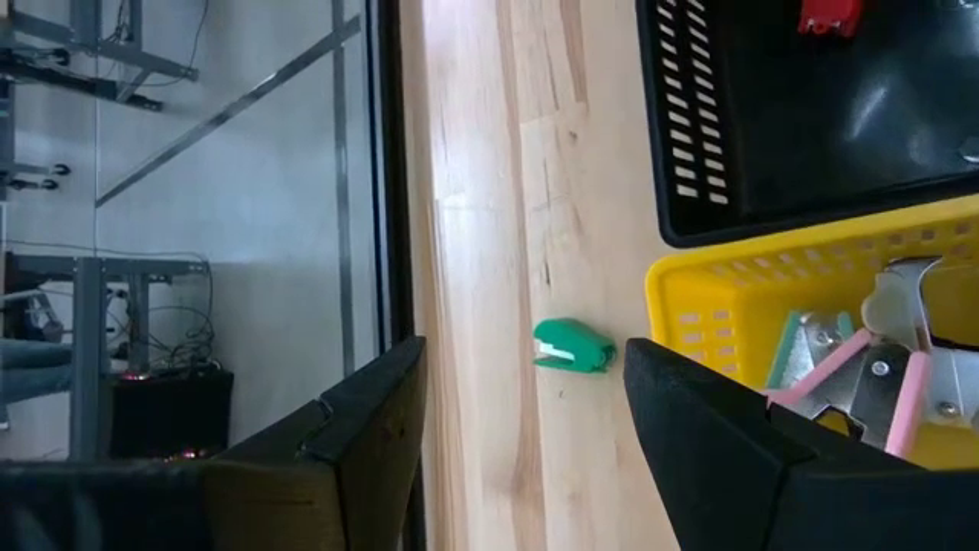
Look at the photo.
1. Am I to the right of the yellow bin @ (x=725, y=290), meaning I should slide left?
No.
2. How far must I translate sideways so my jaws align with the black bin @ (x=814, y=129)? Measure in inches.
4.4 in right.
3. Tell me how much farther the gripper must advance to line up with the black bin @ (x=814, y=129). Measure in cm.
Roughly 9.9 cm.
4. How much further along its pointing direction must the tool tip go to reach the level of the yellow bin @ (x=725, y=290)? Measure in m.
Roughly 0.080 m.
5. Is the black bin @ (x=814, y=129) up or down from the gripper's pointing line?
Up.
